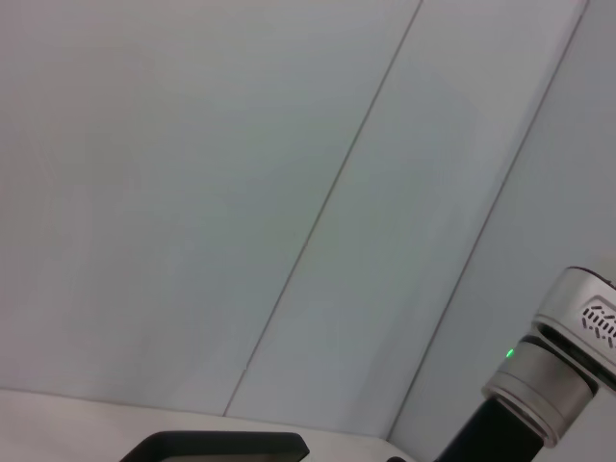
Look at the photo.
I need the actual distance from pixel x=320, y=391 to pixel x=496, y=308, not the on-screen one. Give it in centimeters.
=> 30.9 cm
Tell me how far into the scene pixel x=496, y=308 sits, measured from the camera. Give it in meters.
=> 0.878 m
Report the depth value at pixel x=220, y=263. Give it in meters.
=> 0.574 m
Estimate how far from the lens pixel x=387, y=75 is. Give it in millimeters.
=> 663 mm
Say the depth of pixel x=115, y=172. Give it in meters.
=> 0.472 m
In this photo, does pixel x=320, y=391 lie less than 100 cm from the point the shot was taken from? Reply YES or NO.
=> YES
